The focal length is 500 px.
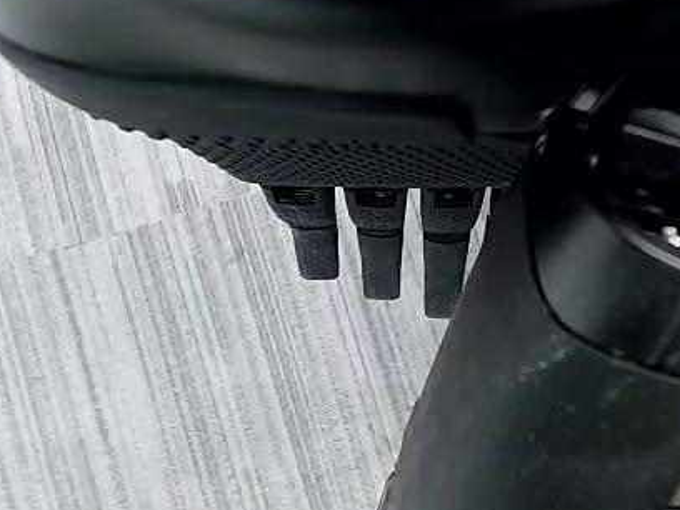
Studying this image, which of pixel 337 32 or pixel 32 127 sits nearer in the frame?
pixel 337 32

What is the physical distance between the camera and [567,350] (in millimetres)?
56

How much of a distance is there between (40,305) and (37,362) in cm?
7.0

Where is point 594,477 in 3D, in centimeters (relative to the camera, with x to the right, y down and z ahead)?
(3.4, 3.0, 6.1)

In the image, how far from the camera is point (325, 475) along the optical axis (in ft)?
1.949

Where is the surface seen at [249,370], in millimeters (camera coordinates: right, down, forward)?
(-108, 142, 636)

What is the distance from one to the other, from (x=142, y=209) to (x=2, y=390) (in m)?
0.278

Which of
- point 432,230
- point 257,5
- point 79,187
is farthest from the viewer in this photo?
point 79,187

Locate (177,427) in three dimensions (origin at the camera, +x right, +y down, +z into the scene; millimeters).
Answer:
(-191, 209, 640)

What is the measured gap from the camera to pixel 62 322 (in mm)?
695

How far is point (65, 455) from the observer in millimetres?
661

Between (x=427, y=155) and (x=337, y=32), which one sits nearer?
(x=337, y=32)

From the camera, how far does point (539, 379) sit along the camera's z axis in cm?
6.0

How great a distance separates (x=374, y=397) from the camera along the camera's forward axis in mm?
600

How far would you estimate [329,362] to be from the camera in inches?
24.36

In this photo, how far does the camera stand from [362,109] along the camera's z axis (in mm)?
59

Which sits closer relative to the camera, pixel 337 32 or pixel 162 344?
pixel 337 32

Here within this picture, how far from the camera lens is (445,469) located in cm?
7.3

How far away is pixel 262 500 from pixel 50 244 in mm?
420

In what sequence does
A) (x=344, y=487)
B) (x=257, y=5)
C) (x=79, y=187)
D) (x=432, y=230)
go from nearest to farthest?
(x=257, y=5)
(x=432, y=230)
(x=344, y=487)
(x=79, y=187)

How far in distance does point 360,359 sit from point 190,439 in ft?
0.734

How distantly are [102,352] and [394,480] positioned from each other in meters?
0.664
